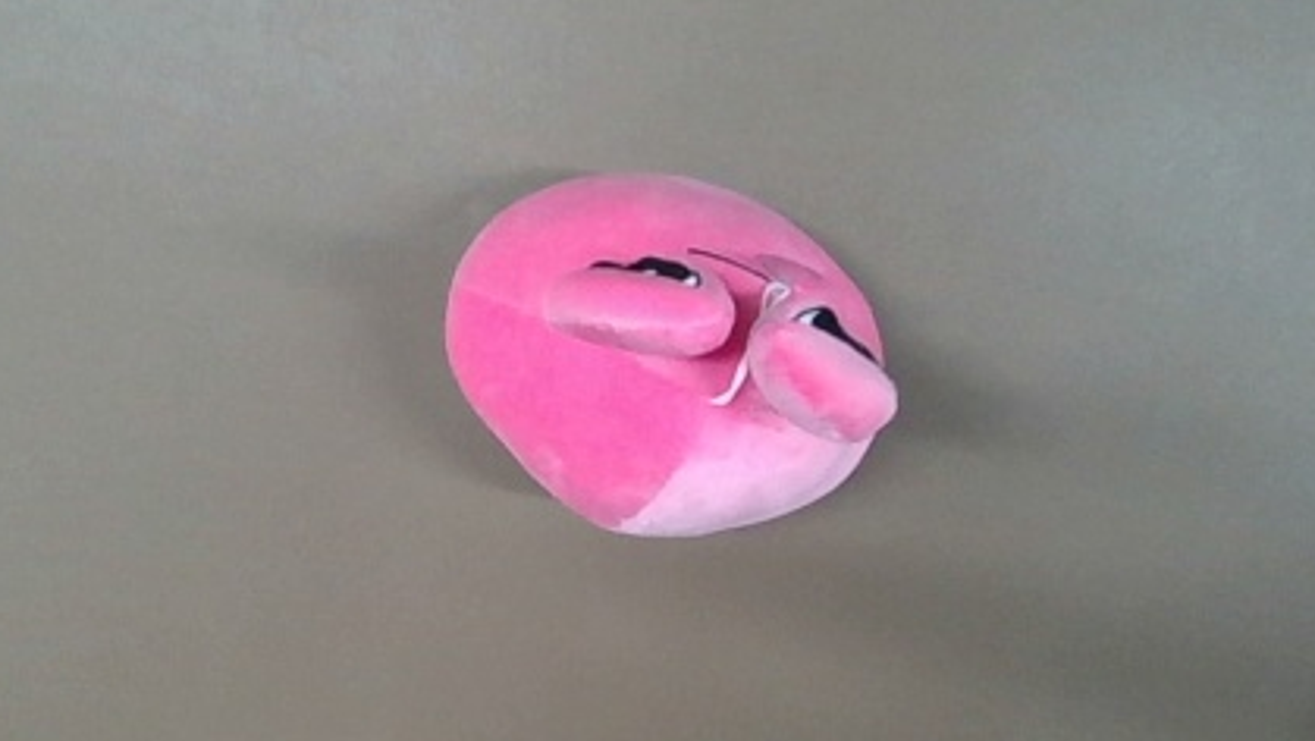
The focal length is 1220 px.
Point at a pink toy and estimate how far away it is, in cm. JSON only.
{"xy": [666, 359], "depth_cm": 43.2}
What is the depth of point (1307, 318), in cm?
56.3
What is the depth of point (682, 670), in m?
0.61
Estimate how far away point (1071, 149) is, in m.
0.56
